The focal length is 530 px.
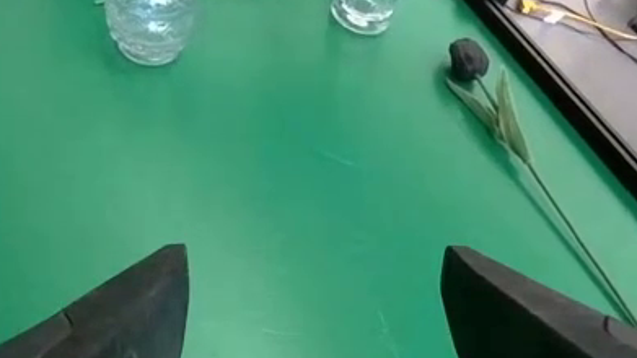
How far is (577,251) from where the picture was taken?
0.45 meters

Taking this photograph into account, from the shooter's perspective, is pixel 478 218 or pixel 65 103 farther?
pixel 478 218

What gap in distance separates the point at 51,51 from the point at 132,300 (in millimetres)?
417

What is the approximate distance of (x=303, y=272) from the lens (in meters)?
0.36

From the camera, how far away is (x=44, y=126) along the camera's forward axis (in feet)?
1.23

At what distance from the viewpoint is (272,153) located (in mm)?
421

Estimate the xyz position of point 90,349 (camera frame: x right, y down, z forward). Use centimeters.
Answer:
(-2.8, 2.1, 6.2)

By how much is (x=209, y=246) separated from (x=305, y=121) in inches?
5.97

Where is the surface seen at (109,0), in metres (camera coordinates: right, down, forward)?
(-0.165, -0.141, 0.403)

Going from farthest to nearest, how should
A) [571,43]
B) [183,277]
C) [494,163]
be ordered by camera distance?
[571,43] > [494,163] > [183,277]

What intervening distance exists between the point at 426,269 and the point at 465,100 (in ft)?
0.68

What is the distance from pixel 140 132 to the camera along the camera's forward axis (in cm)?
39.6

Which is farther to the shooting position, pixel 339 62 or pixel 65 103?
pixel 339 62

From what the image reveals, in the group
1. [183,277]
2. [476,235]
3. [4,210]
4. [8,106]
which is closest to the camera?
[183,277]

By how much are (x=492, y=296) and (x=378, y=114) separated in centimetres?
40.6

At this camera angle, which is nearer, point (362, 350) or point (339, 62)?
point (362, 350)

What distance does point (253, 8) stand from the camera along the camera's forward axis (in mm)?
532

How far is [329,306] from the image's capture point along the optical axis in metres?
0.35

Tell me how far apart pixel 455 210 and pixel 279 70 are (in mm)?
198

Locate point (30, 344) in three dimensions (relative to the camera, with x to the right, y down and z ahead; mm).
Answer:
(-36, 20, 62)

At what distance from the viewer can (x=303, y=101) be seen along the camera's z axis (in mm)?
469

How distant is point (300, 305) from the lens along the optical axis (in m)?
0.35

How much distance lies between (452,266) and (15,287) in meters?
0.29
